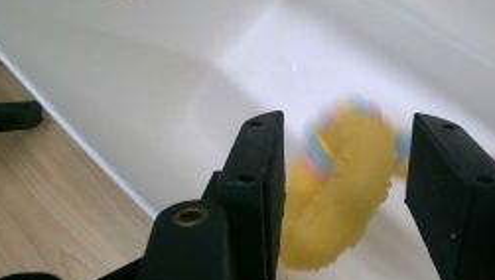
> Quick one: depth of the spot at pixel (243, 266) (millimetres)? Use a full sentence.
The spot at pixel (243, 266) is at a depth of 82 millimetres.
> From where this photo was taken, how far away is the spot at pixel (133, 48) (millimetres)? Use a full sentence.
The spot at pixel (133, 48) sits 240 millimetres from the camera.
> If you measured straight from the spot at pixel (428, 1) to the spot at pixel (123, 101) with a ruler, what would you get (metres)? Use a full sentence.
distance from the spot at pixel (428, 1) to the spot at pixel (123, 101) is roughly 0.187 metres
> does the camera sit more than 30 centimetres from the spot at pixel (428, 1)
No.
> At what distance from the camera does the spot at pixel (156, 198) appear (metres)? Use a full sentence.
The spot at pixel (156, 198) is at a depth of 0.135 metres.
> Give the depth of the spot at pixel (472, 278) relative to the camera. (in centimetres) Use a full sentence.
The z-distance from the camera to the spot at pixel (472, 278) is 7.5 centimetres.
